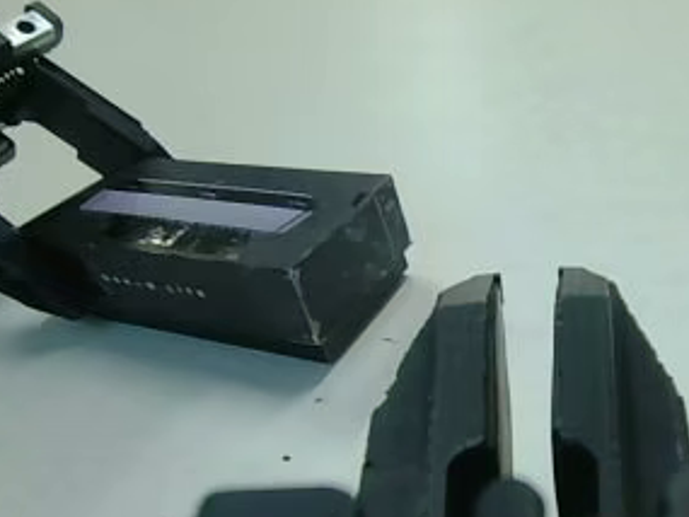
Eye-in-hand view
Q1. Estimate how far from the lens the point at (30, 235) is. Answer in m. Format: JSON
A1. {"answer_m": 0.267}

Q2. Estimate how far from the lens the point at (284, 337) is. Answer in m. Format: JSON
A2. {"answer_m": 0.221}

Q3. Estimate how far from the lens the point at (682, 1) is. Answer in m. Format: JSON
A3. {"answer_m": 0.395}

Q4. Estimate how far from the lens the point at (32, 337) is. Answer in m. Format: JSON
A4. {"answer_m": 0.277}

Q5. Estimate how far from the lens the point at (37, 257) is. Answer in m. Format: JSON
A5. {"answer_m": 0.263}

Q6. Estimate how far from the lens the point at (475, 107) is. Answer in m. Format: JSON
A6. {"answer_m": 0.345}

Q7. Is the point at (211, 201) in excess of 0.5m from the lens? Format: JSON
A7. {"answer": false}

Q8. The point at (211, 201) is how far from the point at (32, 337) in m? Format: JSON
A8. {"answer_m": 0.081}

